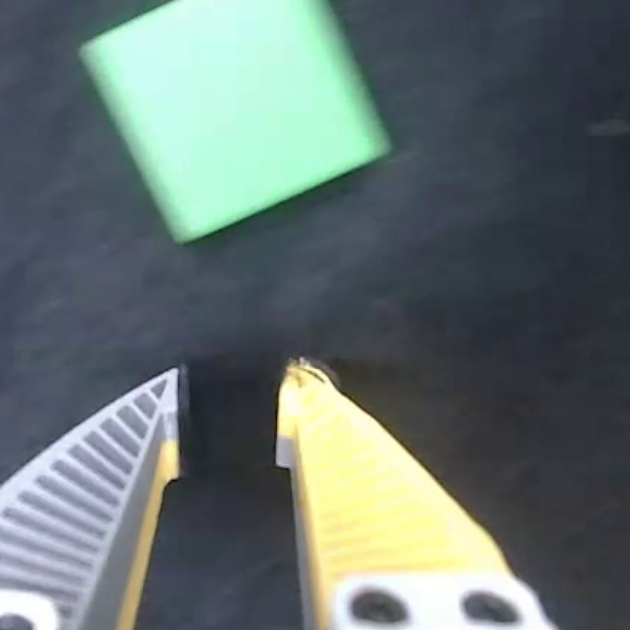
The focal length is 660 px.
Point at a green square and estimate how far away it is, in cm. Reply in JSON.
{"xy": [236, 94], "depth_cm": 10.4}
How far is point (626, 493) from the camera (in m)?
0.13
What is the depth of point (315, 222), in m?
0.12
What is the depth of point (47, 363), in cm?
12.4
